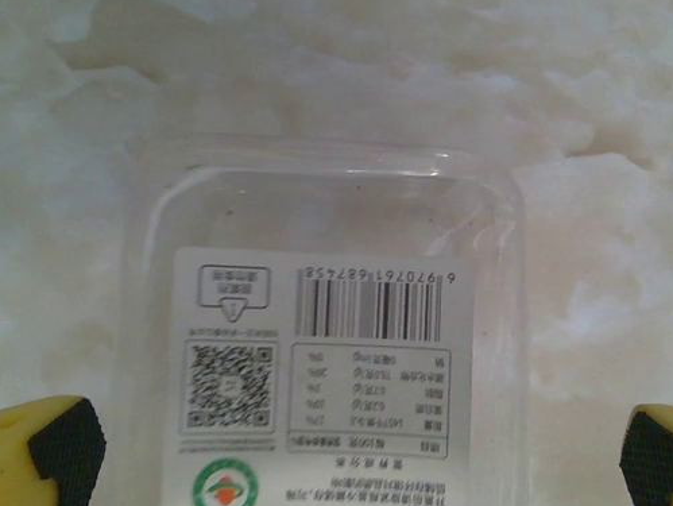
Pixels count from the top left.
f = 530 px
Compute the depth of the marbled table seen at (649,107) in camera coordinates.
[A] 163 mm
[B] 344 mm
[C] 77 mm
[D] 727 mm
A
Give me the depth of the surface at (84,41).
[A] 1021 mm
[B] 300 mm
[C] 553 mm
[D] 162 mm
D
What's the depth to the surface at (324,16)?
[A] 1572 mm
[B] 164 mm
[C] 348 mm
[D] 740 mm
B
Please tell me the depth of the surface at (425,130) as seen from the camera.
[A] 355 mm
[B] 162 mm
B
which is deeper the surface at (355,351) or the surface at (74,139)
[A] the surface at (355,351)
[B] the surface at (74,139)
B
